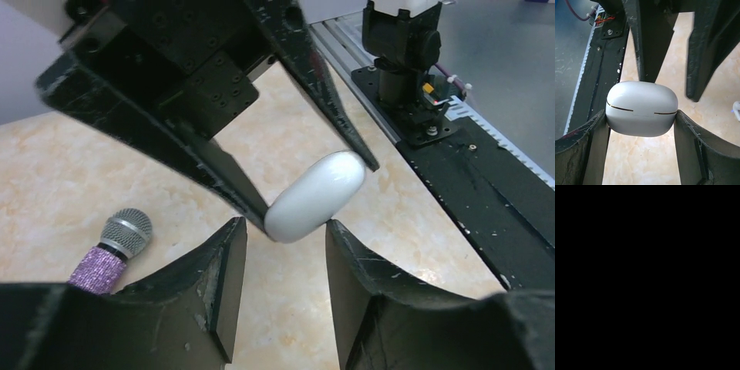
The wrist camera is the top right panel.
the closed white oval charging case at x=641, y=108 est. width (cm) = 5.1
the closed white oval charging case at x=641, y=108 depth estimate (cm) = 12.3
